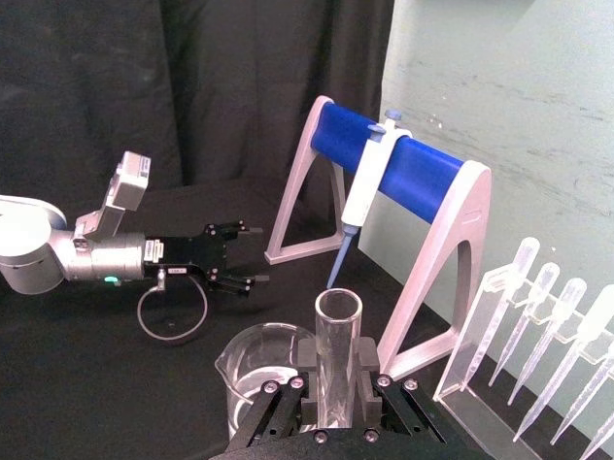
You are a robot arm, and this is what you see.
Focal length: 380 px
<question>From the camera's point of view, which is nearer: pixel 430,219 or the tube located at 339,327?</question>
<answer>tube located at 339,327</answer>
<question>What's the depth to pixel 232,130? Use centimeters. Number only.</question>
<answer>87.9</answer>
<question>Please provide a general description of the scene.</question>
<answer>The photo shows a laboratory-style setup on a black surface, with a robotic arm on the left and a gripper holding clear labware in the foreground. A stand with a blue crossbar supports a micropipette near the centre, and a clear rack of droppers stands on the right. A dark curtain and a pale wall form the background.</answer>
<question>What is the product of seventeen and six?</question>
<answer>One hundred and two</answer>
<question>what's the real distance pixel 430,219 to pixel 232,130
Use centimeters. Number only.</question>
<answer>60.8</answer>
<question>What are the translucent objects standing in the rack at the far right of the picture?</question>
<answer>Plastic transfer pipettes</answer>
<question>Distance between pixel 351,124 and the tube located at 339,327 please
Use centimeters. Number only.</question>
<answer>40.9</answer>
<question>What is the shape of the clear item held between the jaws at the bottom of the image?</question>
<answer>It is a tall, narrow cylinder.</answer>
